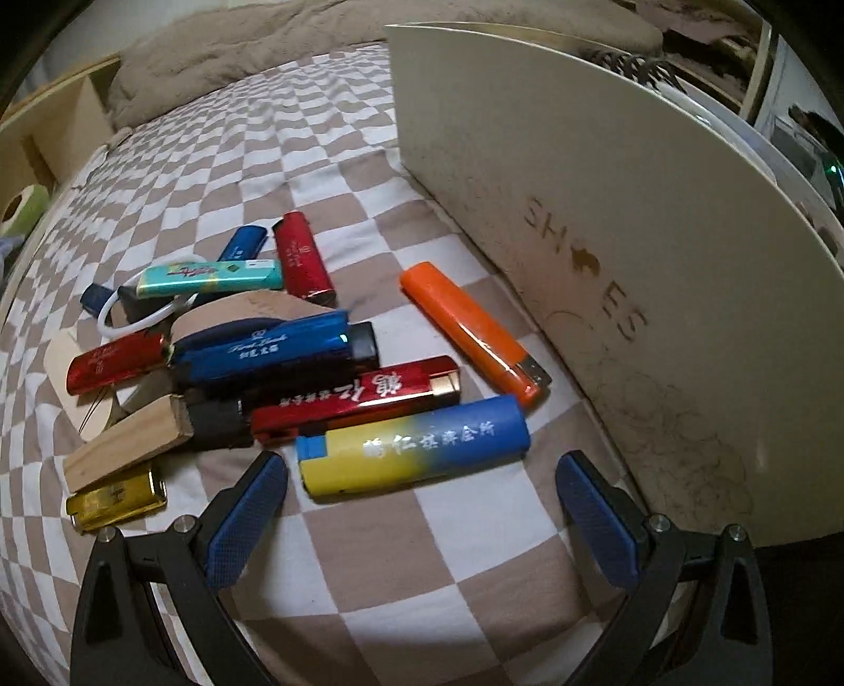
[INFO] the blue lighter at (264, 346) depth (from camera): 0.112m
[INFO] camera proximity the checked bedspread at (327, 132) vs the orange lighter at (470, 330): the orange lighter
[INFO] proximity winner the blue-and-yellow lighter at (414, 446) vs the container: the container
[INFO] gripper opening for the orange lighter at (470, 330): 0.020m
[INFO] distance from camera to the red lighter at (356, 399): 0.112m
